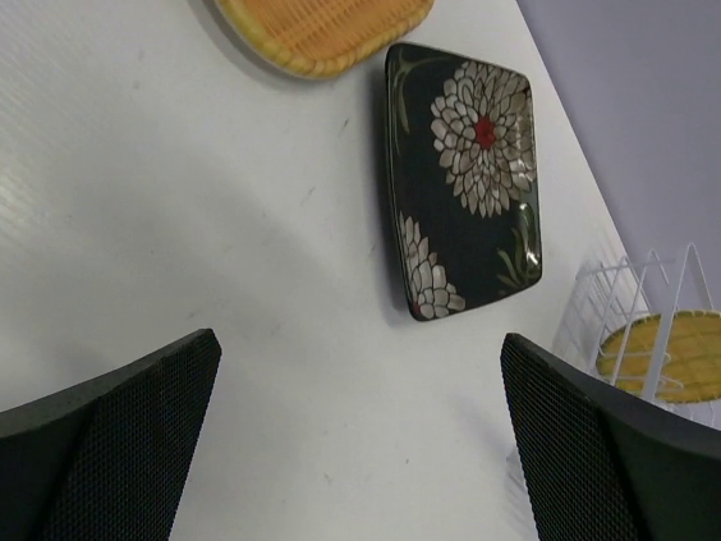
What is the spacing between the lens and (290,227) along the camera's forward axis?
304 mm

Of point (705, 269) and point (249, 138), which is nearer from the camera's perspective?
point (249, 138)

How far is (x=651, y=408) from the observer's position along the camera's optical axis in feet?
0.289

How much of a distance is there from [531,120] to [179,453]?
41.6 cm

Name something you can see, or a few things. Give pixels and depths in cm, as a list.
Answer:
- black plate (468,177): 41.2 cm

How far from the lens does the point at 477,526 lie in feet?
1.424

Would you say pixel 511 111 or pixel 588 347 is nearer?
pixel 511 111

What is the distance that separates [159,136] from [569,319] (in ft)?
1.536

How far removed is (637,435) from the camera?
7.3cm

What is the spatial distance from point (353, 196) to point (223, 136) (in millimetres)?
97

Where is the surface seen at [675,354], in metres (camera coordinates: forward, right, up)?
(0.537, 0.349, -0.093)

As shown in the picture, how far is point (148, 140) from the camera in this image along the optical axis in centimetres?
24.7

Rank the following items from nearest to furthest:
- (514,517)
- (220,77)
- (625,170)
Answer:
(220,77)
(514,517)
(625,170)

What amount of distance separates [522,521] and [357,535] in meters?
0.232

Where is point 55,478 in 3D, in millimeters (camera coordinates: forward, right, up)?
(78, -47, -32)

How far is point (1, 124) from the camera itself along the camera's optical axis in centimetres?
20.8

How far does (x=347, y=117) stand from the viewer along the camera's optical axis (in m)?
0.334

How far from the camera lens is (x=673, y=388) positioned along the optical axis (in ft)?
1.854
